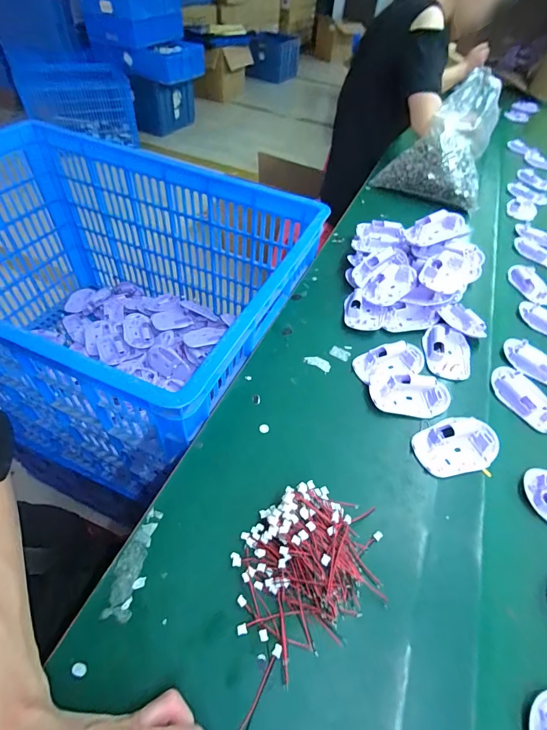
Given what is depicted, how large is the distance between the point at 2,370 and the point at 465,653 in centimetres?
59.9

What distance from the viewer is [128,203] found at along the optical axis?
30.25 inches

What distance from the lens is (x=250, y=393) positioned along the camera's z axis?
0.441 meters

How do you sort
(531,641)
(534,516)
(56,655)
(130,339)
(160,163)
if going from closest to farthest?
1. (56,655)
2. (531,641)
3. (534,516)
4. (160,163)
5. (130,339)

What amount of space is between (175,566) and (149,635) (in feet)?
0.165

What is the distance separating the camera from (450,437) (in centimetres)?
40.2

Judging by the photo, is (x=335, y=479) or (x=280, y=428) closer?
(x=335, y=479)

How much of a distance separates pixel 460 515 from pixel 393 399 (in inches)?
5.51

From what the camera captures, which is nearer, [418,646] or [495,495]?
[418,646]

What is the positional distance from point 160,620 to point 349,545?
0.545ft

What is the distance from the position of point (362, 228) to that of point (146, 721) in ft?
2.268

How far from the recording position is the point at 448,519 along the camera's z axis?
1.152 feet

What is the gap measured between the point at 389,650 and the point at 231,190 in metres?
0.681

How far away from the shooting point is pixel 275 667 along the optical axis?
0.271 metres

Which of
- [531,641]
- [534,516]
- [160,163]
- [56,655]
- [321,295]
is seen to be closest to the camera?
[56,655]

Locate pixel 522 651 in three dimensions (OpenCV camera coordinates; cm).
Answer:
(20.2, 23.3, 29.0)

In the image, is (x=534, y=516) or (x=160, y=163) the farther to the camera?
(x=160, y=163)

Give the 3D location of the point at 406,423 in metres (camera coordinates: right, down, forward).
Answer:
(0.156, 0.068, 0.419)

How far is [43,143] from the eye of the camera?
722 mm

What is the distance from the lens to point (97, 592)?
296mm

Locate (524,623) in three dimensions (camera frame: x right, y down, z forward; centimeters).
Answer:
(21.5, 22.1, 30.5)

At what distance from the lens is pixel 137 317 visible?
0.838 meters

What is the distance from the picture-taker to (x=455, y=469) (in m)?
0.384
